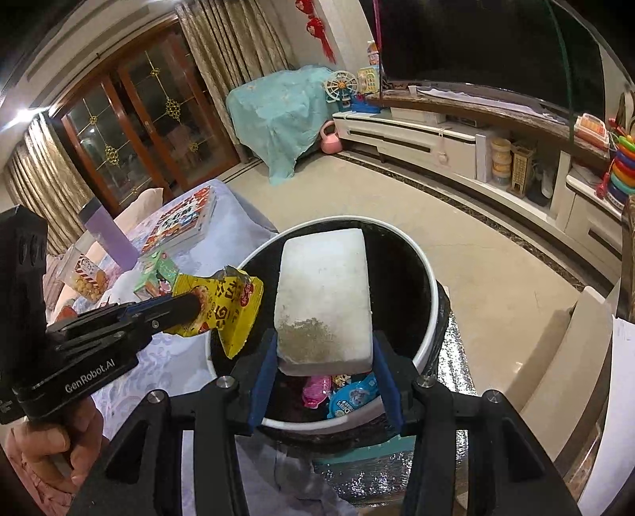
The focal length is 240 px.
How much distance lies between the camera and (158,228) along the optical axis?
1.472 ft

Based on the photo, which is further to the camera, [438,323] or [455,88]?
[455,88]

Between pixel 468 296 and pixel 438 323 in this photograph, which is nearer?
pixel 438 323

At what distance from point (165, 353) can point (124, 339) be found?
0.573 ft

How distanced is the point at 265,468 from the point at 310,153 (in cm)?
199.3

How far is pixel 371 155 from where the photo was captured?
1.547 metres

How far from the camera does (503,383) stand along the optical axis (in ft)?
1.537

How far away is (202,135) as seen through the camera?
7.155ft

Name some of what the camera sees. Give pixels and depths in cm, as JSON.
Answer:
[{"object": "white foam block", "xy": [322, 293], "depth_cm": 12.3}]

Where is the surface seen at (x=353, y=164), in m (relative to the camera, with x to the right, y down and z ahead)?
(0.208, -0.740, 1.544)

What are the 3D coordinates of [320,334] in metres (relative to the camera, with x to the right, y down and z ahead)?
(-0.001, 0.028, 0.110)

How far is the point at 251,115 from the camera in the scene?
165.4 centimetres

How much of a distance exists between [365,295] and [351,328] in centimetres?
1.8

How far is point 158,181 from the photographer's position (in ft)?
7.070

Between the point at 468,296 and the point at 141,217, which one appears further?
the point at 141,217

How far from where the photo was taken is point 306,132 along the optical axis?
1.598 meters

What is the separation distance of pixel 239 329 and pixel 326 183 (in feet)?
4.734

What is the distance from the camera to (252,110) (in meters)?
1.604
